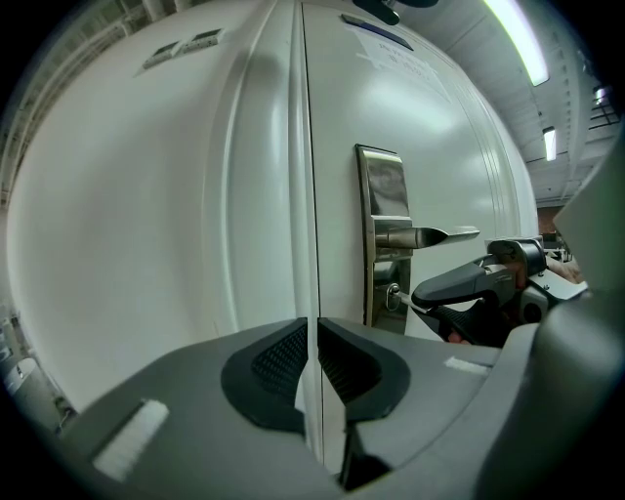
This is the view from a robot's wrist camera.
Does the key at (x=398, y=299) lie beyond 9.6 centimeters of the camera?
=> Yes
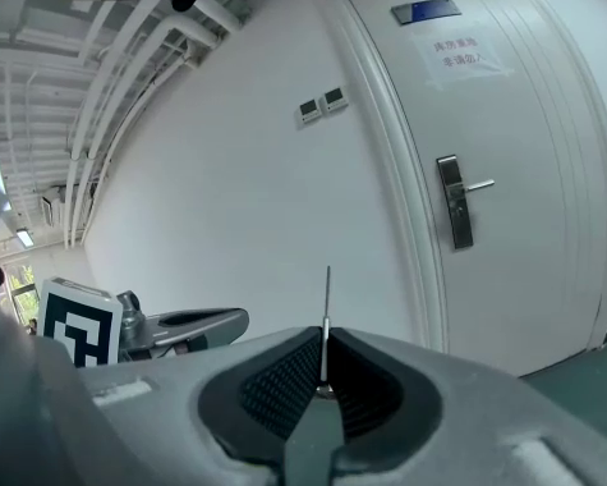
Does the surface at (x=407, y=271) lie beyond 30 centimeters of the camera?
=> Yes
